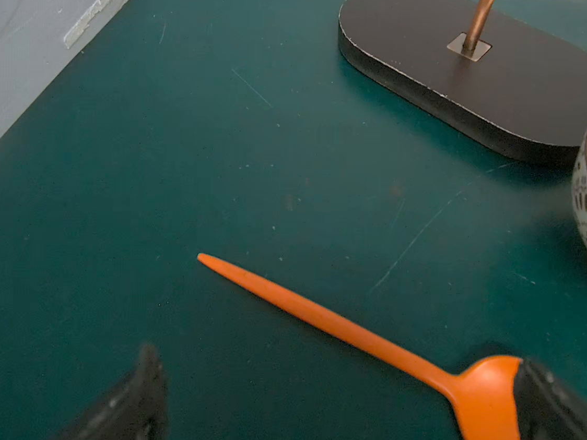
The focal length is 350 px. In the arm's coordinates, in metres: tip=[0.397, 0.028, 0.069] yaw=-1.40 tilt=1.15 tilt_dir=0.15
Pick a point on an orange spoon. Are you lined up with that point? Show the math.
Orange spoon: pixel (362, 336)
Going straight down, the gripper lands at: (338, 412)
Error right in the picture ~ 0.010 m
Error up in the picture ~ 0.026 m
Picture right, in the arm's axes = (cos(yaw), sin(yaw)) = (cos(-1.40), sin(-1.40)) = (0.170, -0.985)
Picture up, in the arm's axes = (-sin(yaw), cos(yaw)) = (0.985, 0.170)
Move = error right * picture right + error up * picture up = 0.010 * (0.170, -0.985) + 0.026 * (0.985, 0.170) = (0.027, -0.005) m
Target = tip + move = (0.397, 0.028) + (0.027, -0.005) = (0.424, 0.023) m
Length of the move = sqrt(0.027**2 + (-0.005)**2) = 0.027 m
Lined up (within 0.02 m)? 0.027 >= 0.02, so no
